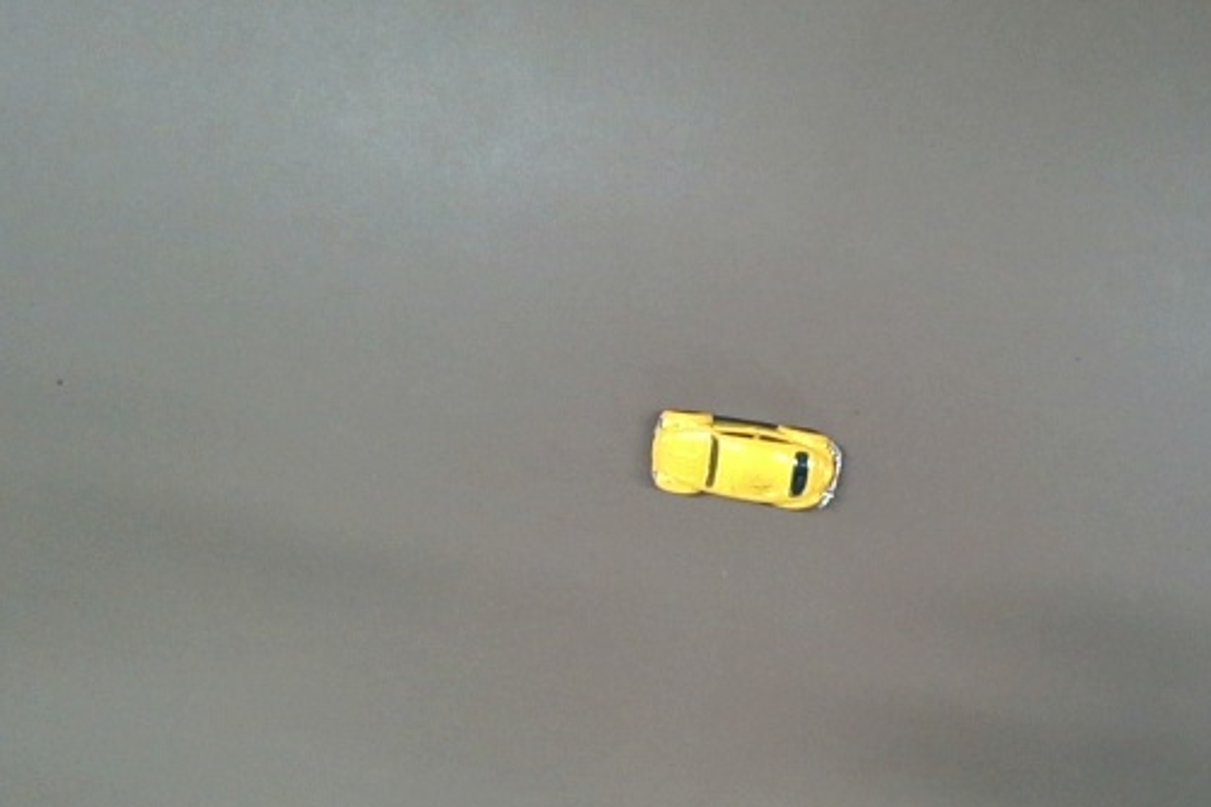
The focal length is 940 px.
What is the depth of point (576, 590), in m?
0.583
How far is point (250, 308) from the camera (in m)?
0.561
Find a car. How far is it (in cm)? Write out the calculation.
Location: (748, 460)
Endpoints: (652, 447), (839, 474)
Size in the image = sqrt((839 - 652)**2 + (474 - 447)**2) = 189 px
True size ~ 10.8 cm
Distance from the camera = focal length * true size / size in the image = 940 * 10.8 / 189 = 53.7 cm
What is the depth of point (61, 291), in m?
0.567
